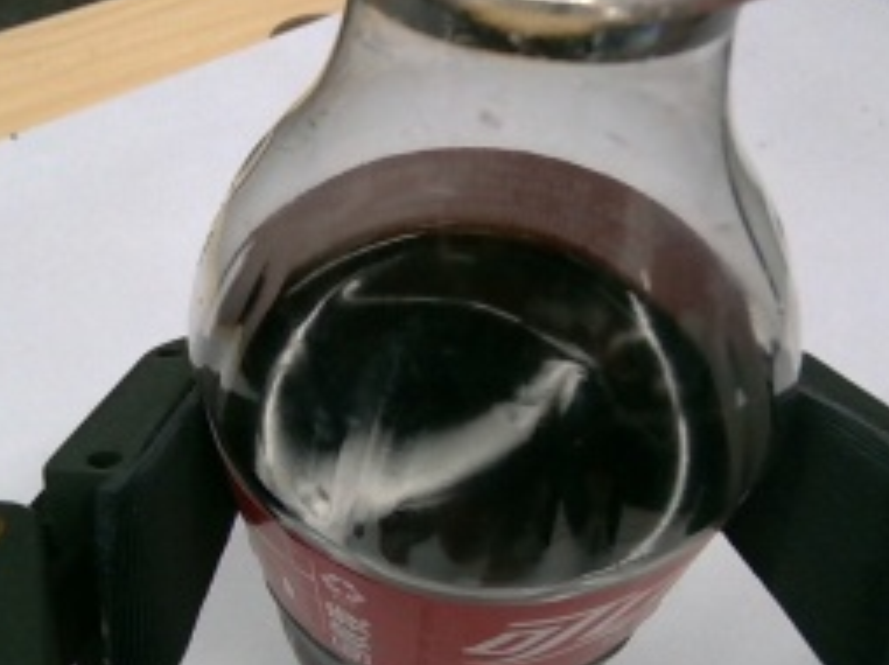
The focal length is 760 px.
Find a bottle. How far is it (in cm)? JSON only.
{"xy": [495, 334], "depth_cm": 6.9}
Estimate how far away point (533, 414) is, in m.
0.069
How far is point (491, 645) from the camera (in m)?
0.080
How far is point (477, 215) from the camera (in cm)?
6.8
